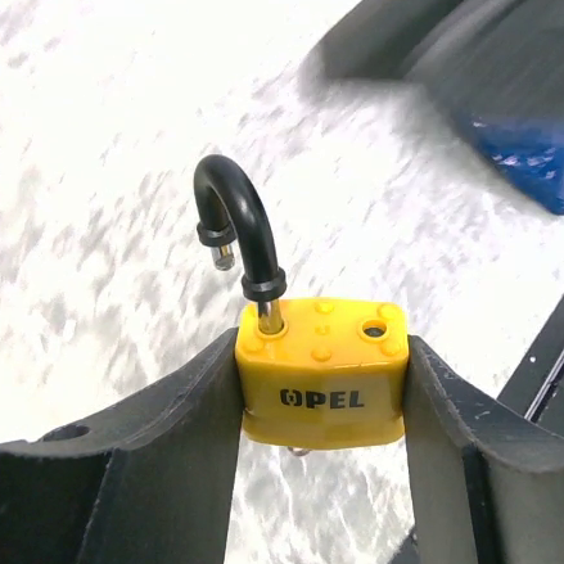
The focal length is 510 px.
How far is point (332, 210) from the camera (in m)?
0.405
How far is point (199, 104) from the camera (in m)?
0.388
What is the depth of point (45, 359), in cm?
29.7
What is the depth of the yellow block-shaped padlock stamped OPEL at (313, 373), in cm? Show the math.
Physical span ≈ 4.1 cm
Endpoints: (239, 373), (405, 373)
Span in the image = 405 - 239 = 166 px
Distance from the camera = focal length × physical span / span in the image = 510 × 4.1 / 166 = 12.6 cm
